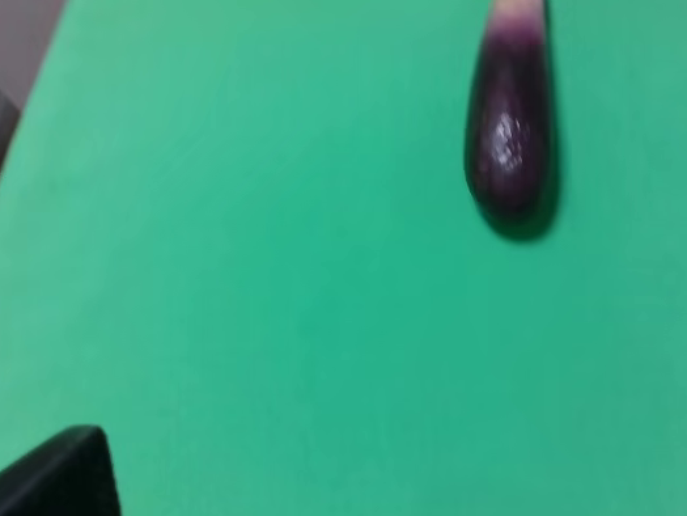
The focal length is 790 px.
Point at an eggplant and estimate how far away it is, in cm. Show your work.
Pixel: (507, 160)
Endpoints: (470, 91), (548, 91)
Span in pixels = 548 - 470 = 78 px
Physical span ≈ 3.9 cm
Depth = focal length · physical span / span in pixels = 790 · 3.9 / 78 = 39.5 cm
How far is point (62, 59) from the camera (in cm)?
44.9
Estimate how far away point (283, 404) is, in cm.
37.9
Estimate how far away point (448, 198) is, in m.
0.412
